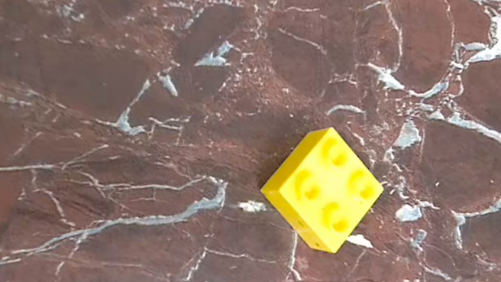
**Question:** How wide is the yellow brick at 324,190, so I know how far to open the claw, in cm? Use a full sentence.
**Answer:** The yellow brick at 324,190 is roughly 3.4 cm across.

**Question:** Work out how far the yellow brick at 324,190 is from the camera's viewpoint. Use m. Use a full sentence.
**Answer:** The distance from the camera to the yellow brick at 324,190 is 0.189 m.

